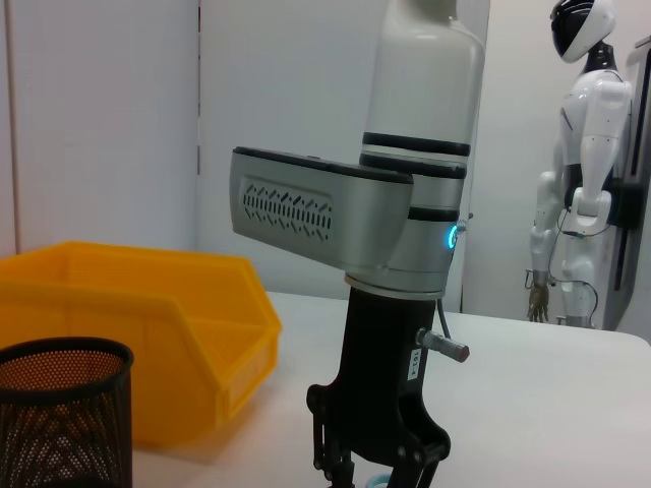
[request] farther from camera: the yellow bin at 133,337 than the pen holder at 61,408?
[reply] Yes
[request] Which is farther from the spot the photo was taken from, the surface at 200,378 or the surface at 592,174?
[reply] surface at 592,174
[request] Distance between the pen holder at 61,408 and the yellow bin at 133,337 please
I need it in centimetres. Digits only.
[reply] 12.3
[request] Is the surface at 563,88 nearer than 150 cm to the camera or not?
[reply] No
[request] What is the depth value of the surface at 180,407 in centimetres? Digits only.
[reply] 44.2
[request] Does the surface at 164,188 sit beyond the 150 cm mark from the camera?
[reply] No
